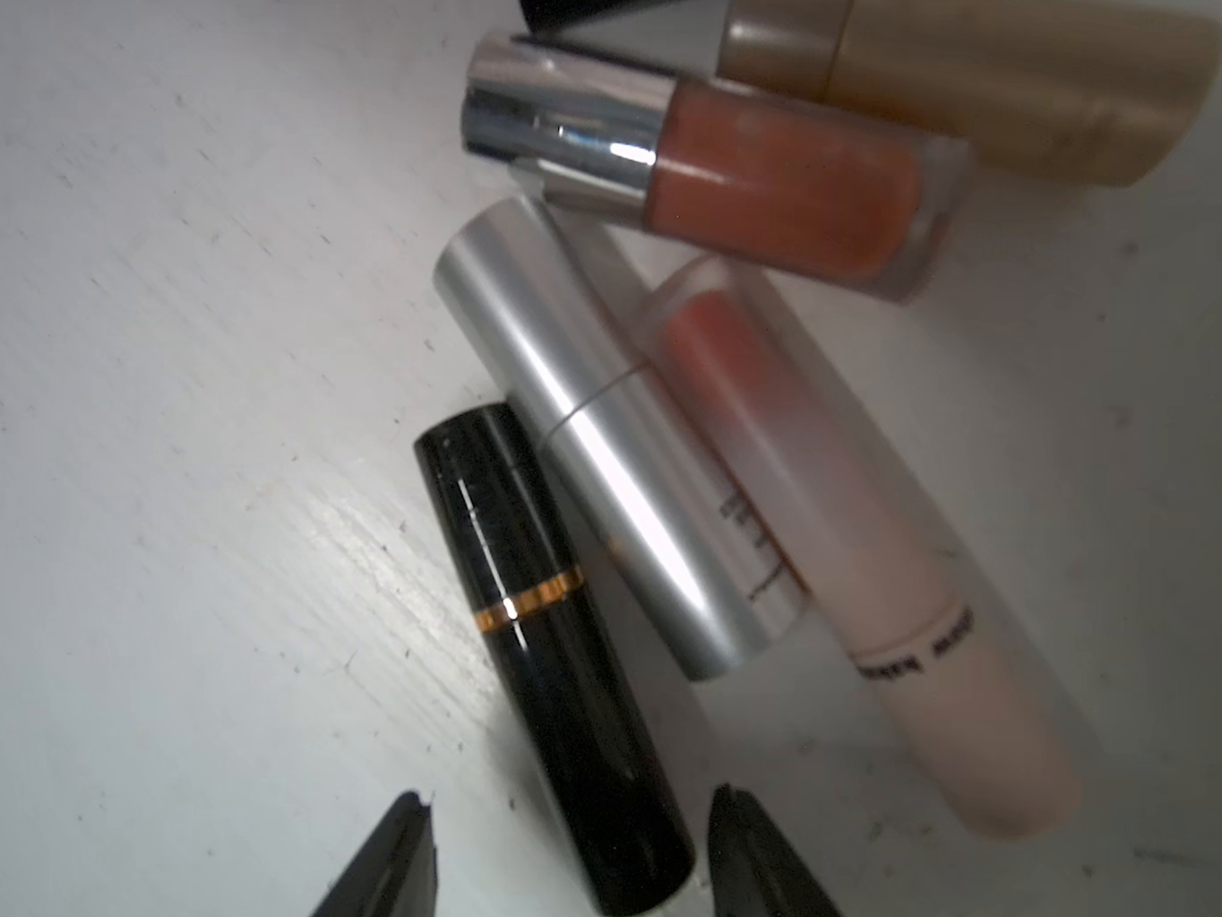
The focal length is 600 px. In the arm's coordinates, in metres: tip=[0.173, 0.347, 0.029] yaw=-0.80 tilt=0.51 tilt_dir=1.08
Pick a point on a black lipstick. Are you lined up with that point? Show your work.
Black lipstick: pixel (543, 655)
Going straight down, the gripper lands at: (570, 818)
Error right in the image ≈ -0.005 m
Error up in the image ≈ 0.024 m
Image right, in the arm's axes = (cos(yaw), sin(yaw)) = (cos(-0.80), sin(-0.80)) = (0.697, -0.717)
Image up, in the arm's axes = (-sin(yaw), cos(yaw)) = (0.717, 0.697)
Move = error right × image right + error up × image up = -0.005 × (0.697, -0.717) + 0.024 × (0.717, 0.697) = (0.014, 0.020) m
New position = tip + move = (0.173, 0.347) + (0.014, 0.020) = (0.187, 0.367) m
Distance to move = √(0.014² + 0.020²) = 0.024 m
Lined up (within 0.02 m)? 0.024 ≥ 0.02, so no
